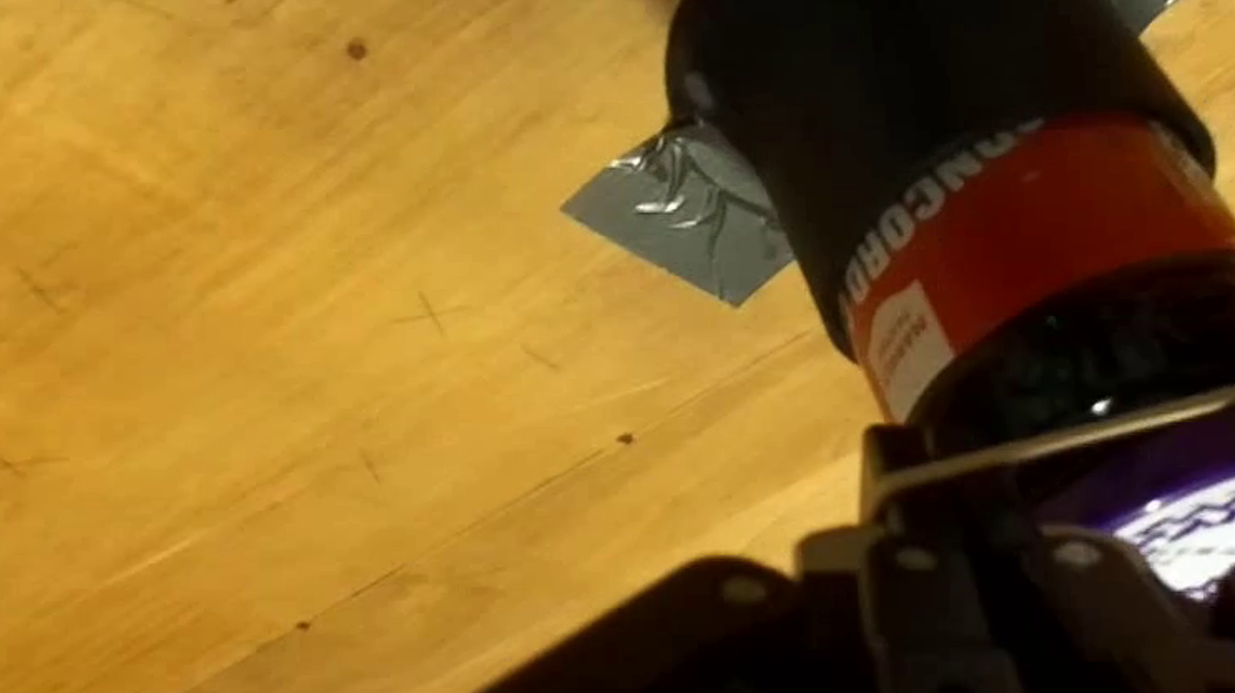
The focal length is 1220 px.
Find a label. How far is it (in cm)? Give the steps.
Location: (1071, 198)
Edges: (847, 323), (1190, 160)
Size in the image = sqrt((1190 - 847)^2 + (323 - 160)^2) = 380 px
Actual size ≈ 6.6 cm
Distance = focal length * actual size / size in the image = 1220 * 6.6 / 380 = 21.2 cm
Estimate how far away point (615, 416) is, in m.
0.375
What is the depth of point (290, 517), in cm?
36.8
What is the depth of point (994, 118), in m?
0.213
